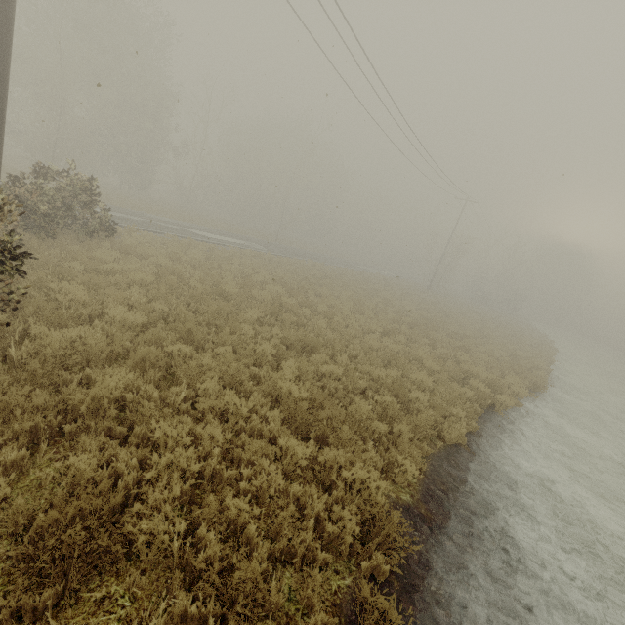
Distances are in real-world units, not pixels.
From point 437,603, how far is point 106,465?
4.44m

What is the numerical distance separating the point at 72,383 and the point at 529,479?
31.2ft

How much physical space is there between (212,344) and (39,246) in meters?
6.67

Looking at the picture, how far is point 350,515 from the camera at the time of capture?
394 cm

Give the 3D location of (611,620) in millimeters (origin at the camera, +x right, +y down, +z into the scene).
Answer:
(4344, 4471, 4535)

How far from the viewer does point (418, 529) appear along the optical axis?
15.5 feet

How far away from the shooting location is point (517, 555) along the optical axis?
5.00 meters

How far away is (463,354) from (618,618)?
8.51 m

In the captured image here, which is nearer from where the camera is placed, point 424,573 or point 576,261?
point 424,573

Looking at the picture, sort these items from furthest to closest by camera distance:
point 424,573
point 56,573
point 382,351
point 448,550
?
point 382,351 > point 448,550 > point 424,573 > point 56,573

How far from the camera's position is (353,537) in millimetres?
4230

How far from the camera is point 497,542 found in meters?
5.09

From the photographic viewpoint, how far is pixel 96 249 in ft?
36.8

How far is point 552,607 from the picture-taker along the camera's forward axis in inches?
172

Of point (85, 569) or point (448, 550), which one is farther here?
point (448, 550)

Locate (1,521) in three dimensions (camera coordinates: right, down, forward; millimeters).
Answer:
(-3120, 2101, 3135)

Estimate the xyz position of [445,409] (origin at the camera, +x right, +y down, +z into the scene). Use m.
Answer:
(3.56, 2.59, 8.34)

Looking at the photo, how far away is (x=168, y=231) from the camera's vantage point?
65.3 feet

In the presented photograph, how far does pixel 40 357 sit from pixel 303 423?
4414 millimetres

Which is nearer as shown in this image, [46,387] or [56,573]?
[56,573]

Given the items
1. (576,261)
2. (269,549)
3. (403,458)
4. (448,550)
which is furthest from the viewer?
(576,261)

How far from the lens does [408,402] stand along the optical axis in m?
8.11
